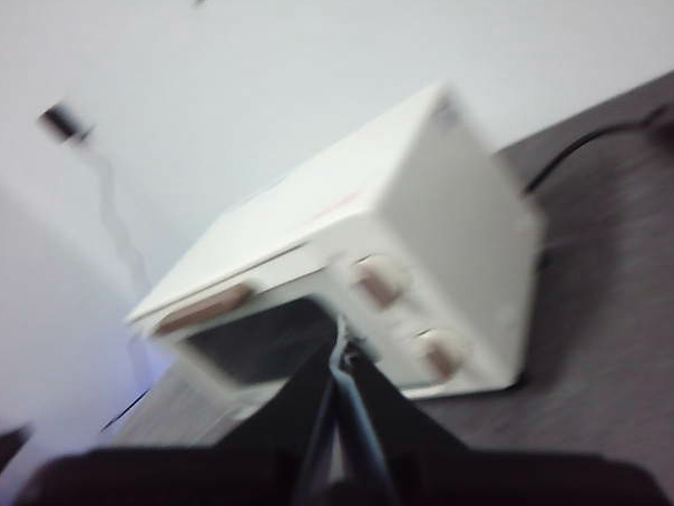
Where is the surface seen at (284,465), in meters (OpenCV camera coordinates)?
(-0.006, 0.026, 0.062)

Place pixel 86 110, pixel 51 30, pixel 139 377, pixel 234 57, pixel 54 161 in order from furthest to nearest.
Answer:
pixel 139 377, pixel 54 161, pixel 86 110, pixel 51 30, pixel 234 57

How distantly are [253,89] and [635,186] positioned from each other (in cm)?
58.3

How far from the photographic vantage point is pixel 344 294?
14.38 inches

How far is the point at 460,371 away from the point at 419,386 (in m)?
0.050

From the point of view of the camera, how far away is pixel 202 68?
2.743 feet

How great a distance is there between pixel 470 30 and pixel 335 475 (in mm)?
610

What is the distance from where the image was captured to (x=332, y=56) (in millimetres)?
764

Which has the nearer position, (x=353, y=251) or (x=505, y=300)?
(x=353, y=251)

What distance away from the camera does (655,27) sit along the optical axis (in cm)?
62.0

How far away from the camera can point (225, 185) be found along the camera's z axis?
3.136 feet

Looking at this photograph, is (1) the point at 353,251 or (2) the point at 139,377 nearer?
(1) the point at 353,251

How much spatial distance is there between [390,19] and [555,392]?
0.558 metres

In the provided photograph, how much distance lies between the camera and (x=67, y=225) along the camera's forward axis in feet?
3.645

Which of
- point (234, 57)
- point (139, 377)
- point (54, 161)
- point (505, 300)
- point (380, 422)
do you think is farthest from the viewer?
point (139, 377)

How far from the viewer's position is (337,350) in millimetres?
121

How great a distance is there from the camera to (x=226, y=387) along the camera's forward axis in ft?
1.829

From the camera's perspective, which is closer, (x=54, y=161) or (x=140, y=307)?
(x=140, y=307)

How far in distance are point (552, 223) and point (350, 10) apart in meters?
0.418

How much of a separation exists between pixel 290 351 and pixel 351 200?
0.178m

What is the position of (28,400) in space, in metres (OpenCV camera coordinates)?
(-0.711, 0.341, 1.164)

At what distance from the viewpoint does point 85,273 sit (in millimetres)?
1140

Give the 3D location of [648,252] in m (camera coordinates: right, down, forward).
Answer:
(0.261, 0.000, 0.422)
